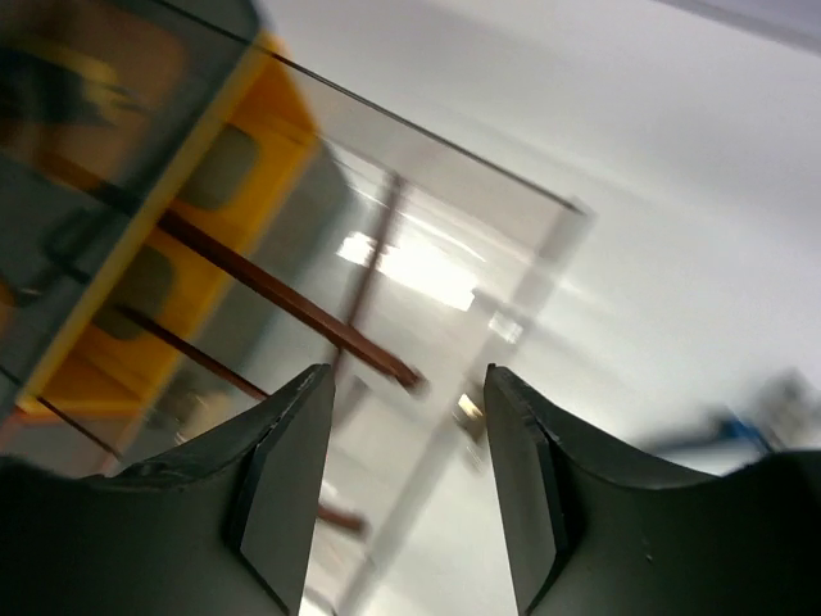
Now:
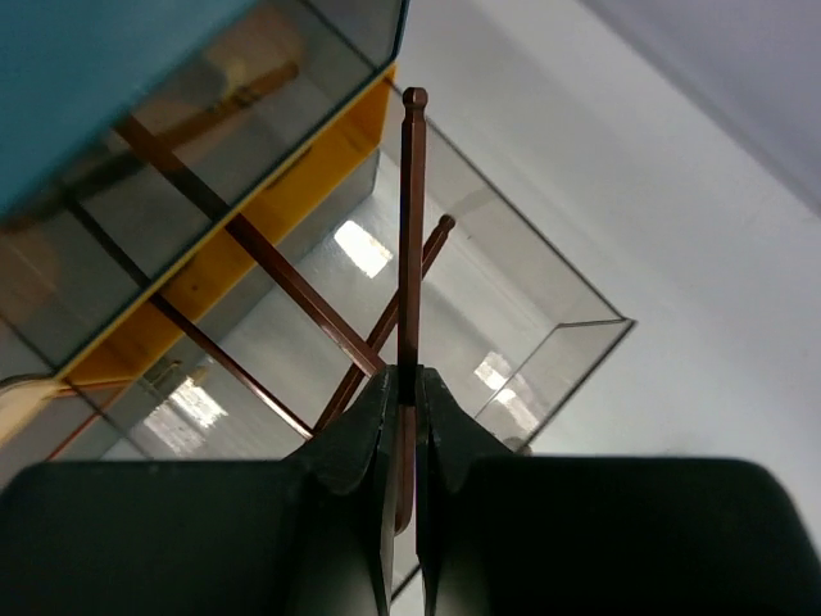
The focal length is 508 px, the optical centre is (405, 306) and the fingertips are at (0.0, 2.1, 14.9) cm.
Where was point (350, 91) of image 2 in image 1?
[224, 67]
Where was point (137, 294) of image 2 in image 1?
[80, 294]
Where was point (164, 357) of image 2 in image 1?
[174, 386]
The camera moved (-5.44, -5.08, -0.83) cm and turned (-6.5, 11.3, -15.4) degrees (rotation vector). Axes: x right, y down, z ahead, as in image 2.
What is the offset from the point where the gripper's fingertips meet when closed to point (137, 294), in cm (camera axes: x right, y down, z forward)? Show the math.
In image 1: (80, 294)
Lens distortion: small
Without the rotation = (80, 294) rotated by (6.5, -11.3, 15.4) degrees = (-65, 111)
Parallax in x = -65 - 137 = -202 px
Pixels from centre = -65 - 405 = -470 px
Depth = (focal length * move right - pixels from centre * move ahead) / parallax = (508 * (-5.44) - (-470) * (-0.83)) / (-202) = (-2763.52 - 390.1) / (-202) = -3153.62 / (-202) = 15.6 cm
Right of the camera = (x - centre x) * depth / focal length = (137 - 405) * 15.6 / 508 = -8.2 cm
Down from the camera = (y - centre y) * depth / focal length = (294 - 306) * 15.6 / 508 = -0.4 cm
From the fingertips = (right, down, depth) - fingertips = (-8.2, -0.4, 15.6) - (0.0, 2.1, 14.9) = (-8.2, -2.5, 0.7) cm
Would the fingertips close on that exact spot? no
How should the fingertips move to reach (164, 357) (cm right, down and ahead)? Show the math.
In image 1: (174, 386)
Lens distortion: small
Without the rotation = (174, 386) rotated by (6.5, -11.3, 15.4) degrees = (35, 248)
Parallax in x = 35 - 164 = -129 px
Pixels from centre = 35 - 405 = -370 px
Depth = (focal length * move right - pixels from centre * move ahead) / parallax = (508 * (-5.44) - (-370) * (-0.83)) / (-129) = (-2763.52 - 307.1) / (-129) = -3070.62 / (-129) = 23.8 cm
Right of the camera = (x - centre x) * depth / focal length = (164 - 405) * 23.8 / 508 = -11.3 cm
Down from the camera = (y - centre y) * depth / focal length = (357 - 306) * 23.8 / 508 = 2.4 cm
From the fingertips = (right, down, depth) - fingertips = (-11.3, 2.4, 23.8) - (0.0, 2.1, 14.9) = (-11.3, 0.3, 8.9) cm
Would the fingertips close on that exact spot? no
